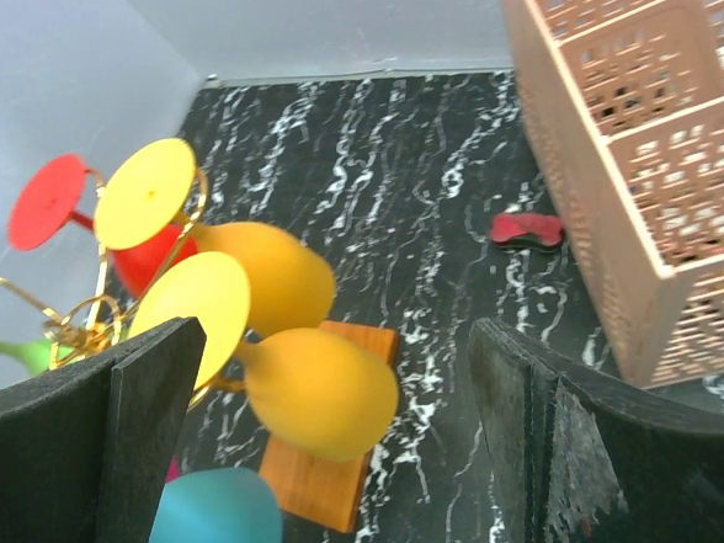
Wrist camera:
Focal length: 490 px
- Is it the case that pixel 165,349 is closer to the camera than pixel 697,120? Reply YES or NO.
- YES
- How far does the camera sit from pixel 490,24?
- 624 mm
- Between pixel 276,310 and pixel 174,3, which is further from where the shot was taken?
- pixel 174,3
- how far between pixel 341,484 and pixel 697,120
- 430 mm
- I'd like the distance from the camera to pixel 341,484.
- 493 mm
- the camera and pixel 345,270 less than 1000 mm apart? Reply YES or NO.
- YES
